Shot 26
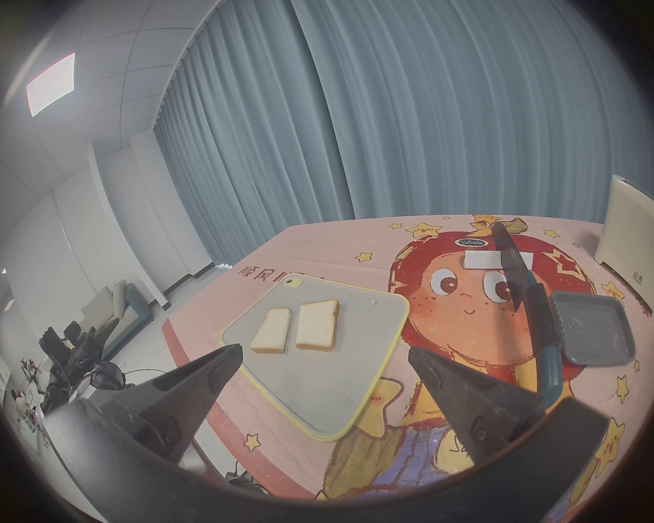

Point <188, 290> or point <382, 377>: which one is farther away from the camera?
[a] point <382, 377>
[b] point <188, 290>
b

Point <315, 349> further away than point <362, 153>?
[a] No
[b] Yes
a

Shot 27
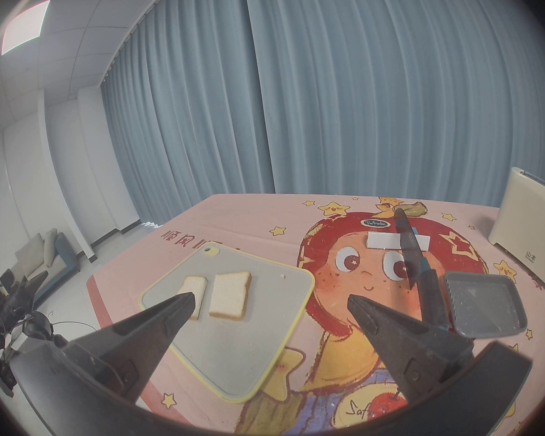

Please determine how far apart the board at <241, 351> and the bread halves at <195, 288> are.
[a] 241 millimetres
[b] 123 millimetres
b

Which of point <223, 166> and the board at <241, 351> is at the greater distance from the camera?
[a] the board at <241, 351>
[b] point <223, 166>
b

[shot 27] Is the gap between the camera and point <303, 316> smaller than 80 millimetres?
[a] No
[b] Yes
a

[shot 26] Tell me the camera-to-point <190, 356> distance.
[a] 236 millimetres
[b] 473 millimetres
a

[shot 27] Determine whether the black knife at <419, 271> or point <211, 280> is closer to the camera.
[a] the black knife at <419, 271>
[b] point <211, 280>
a

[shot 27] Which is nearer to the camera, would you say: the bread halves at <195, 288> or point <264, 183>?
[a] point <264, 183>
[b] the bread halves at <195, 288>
b

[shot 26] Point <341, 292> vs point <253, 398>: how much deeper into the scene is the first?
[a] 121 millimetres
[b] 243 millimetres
a

